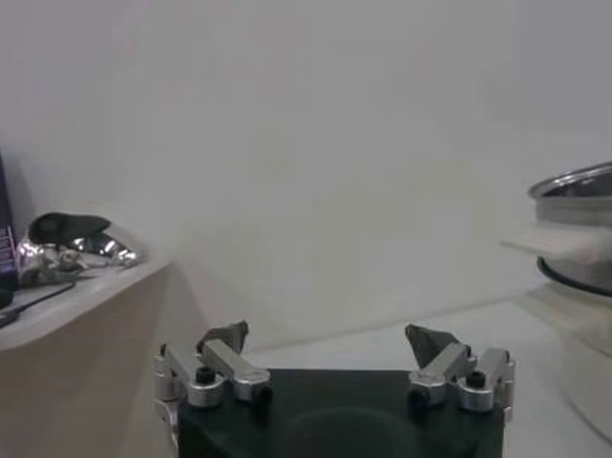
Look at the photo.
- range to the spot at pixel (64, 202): 72.8 centimetres.
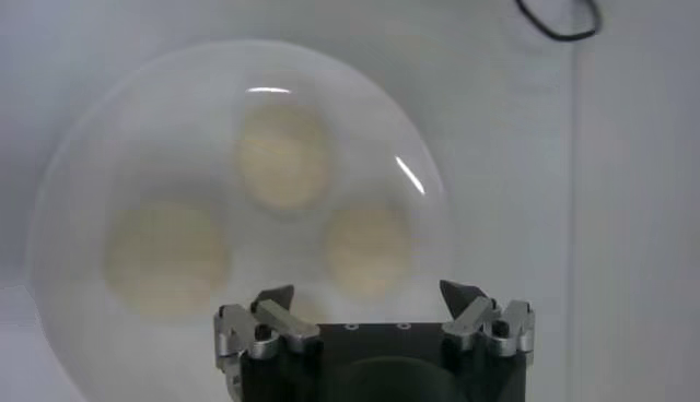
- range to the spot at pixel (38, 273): 22.6 centimetres.
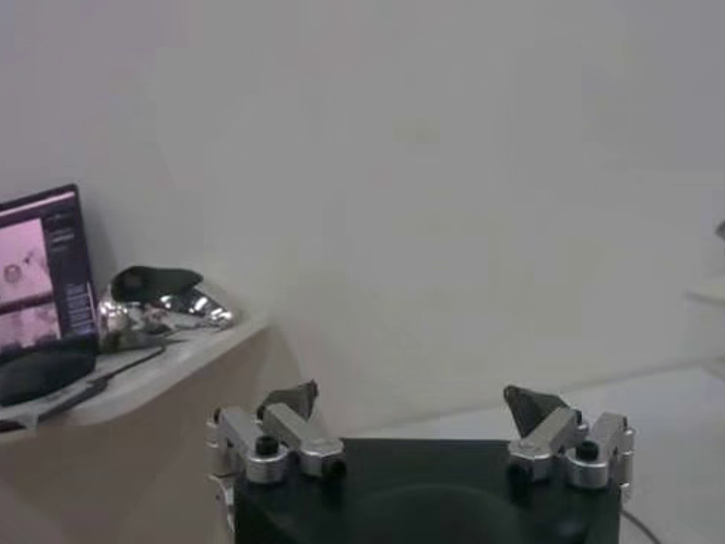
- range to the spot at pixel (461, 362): 69.7 centimetres.
